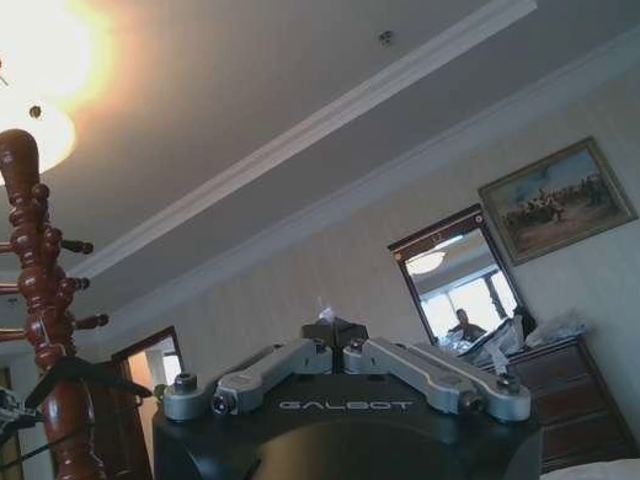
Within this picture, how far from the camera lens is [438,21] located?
2575 mm

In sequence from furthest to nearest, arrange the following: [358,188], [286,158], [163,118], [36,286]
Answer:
[358,188]
[286,158]
[163,118]
[36,286]

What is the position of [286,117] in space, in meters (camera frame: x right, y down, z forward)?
(-0.209, -0.757, 2.944)

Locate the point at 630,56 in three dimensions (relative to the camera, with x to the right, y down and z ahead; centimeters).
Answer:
(205.7, -122.1, 317.5)

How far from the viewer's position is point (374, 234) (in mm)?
3882

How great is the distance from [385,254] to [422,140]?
91.7 cm

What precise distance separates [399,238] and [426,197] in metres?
0.376

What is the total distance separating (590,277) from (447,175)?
1.184 meters

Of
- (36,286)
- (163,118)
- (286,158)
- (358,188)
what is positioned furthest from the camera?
(358,188)

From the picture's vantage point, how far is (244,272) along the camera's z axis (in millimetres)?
4428

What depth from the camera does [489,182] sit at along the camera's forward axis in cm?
352.0

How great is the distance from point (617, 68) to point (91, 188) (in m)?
3.508

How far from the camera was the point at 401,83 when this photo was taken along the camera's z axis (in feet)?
9.274

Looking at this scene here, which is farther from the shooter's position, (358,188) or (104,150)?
(358,188)

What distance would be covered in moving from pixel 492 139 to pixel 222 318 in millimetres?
2806

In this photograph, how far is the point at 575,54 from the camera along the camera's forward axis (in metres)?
3.186

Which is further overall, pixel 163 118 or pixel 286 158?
pixel 286 158

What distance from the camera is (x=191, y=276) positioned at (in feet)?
15.409

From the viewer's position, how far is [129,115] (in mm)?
2409

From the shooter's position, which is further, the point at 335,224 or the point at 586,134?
the point at 335,224

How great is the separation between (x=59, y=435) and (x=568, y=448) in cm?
274.7

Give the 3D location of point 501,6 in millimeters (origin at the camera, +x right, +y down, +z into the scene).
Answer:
(986, -1269, 2579)

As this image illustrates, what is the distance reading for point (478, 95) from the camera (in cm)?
325.2
